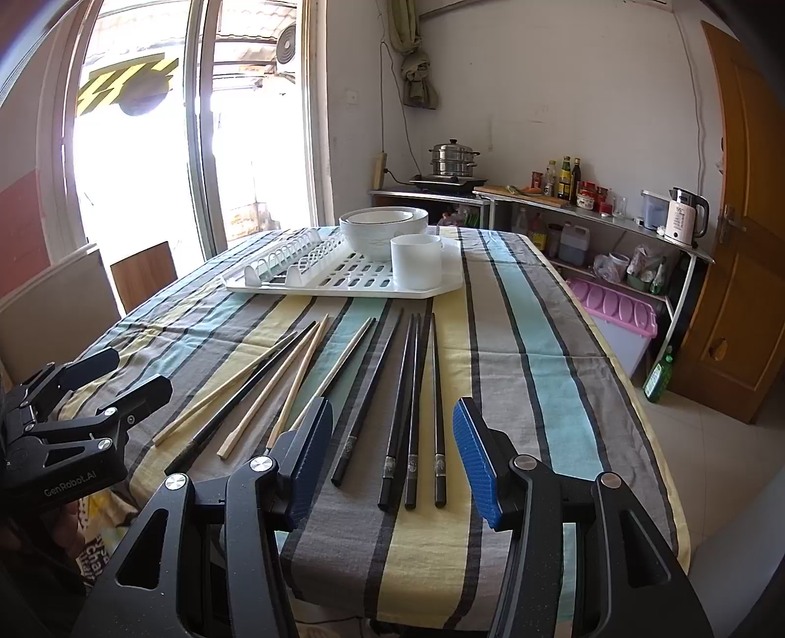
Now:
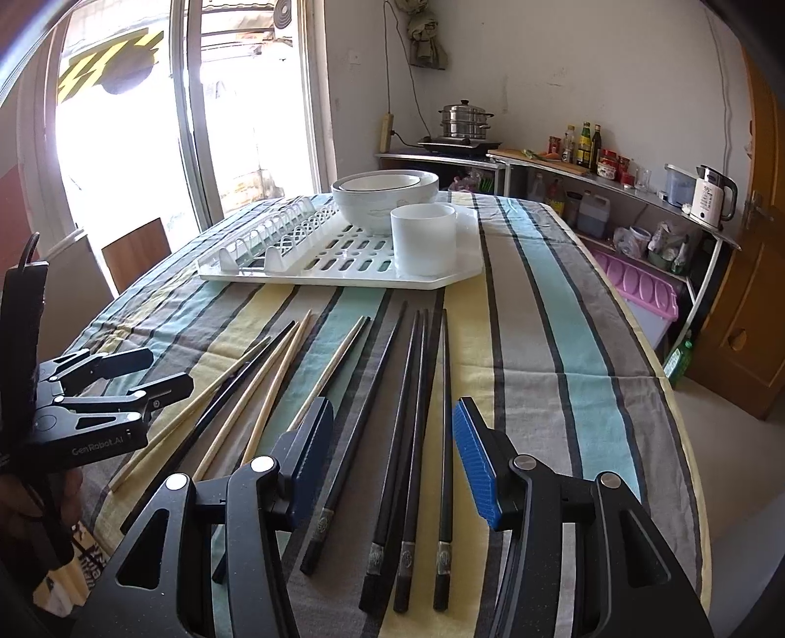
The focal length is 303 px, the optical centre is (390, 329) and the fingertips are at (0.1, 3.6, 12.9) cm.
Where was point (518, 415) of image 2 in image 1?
[489, 379]
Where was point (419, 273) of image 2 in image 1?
[413, 287]
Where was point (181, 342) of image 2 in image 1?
[217, 336]
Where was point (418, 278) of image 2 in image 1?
[412, 290]
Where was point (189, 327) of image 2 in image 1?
[221, 326]
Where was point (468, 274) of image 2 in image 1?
[451, 287]
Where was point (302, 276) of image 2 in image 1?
[318, 289]
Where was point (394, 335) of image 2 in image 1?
[394, 331]
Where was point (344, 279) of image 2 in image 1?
[353, 291]
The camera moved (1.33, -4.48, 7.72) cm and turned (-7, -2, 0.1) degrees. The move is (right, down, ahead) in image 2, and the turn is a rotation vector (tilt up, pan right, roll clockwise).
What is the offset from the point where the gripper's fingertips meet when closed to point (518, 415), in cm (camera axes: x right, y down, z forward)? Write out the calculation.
Match in image 1: (489, 379)
Lens distortion: too large to triangulate
Depth by eye ~ 18.5 cm
Right of the camera ~ 8.7 cm
Down from the camera ~ 5.8 cm
Offset = (right, down, depth) - fingertips = (8.7, 5.8, 18.5) - (0.1, 3.6, 12.9) = (8.6, 2.2, 5.6) cm
Between the fingers? no
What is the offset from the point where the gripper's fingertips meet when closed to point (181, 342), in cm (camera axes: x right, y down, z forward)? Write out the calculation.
Match in image 1: (217, 336)
Lens distortion: too large to triangulate
Depth by eye ~ 26.1 cm
Right of the camera ~ -21.7 cm
Down from the camera ~ 1.3 cm
Offset = (right, down, depth) - fingertips = (-21.7, 1.3, 26.1) - (0.1, 3.6, 12.9) = (-21.8, -2.3, 13.2) cm
Between the fingers? no
